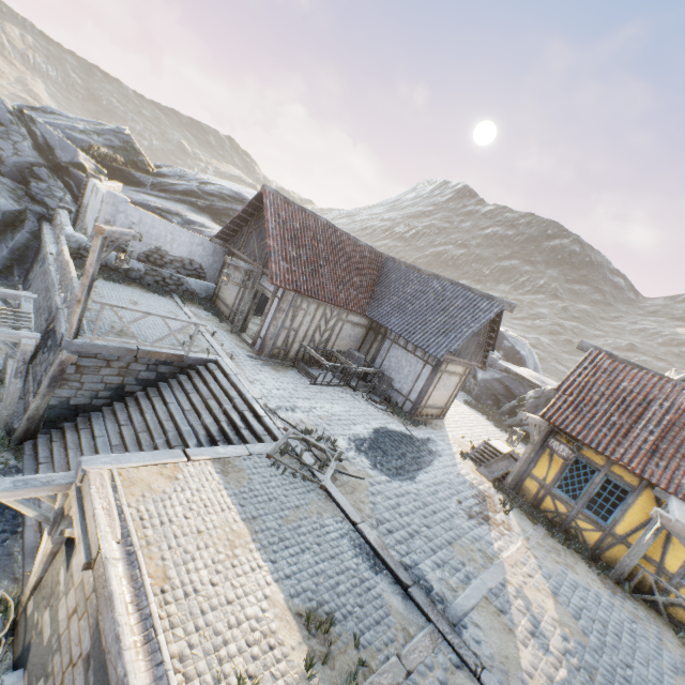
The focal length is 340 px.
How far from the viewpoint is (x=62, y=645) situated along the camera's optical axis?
15.8ft

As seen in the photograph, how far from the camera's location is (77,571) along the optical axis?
5188 mm

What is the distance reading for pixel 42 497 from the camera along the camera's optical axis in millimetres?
5398

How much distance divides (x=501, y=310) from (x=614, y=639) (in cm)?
1054

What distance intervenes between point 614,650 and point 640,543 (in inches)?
138

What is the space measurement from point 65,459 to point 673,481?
52.4 feet

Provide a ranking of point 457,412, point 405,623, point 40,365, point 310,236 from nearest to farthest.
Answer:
point 405,623 → point 40,365 → point 310,236 → point 457,412

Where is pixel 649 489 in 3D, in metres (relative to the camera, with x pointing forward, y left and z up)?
(9.58, -8.58, -4.12)

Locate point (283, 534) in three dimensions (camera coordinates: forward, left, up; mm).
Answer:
(6043, 1048, -3390)

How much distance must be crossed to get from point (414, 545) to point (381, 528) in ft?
2.56

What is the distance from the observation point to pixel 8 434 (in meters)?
8.91

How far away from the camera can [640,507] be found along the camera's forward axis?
9641 millimetres

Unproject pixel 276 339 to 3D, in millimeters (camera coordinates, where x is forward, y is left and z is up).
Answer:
(13398, 2575, 105)

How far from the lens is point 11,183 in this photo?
17.2 m

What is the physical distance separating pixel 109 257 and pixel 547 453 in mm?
18190

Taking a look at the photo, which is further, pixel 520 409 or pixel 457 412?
pixel 520 409

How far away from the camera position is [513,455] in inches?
513

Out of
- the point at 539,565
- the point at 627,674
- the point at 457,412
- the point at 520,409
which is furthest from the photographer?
the point at 520,409

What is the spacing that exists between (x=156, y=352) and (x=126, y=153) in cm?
2458

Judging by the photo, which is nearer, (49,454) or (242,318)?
(49,454)

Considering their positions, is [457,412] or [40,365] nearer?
[40,365]

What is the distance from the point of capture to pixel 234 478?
6777 millimetres

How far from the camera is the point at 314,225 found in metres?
15.1
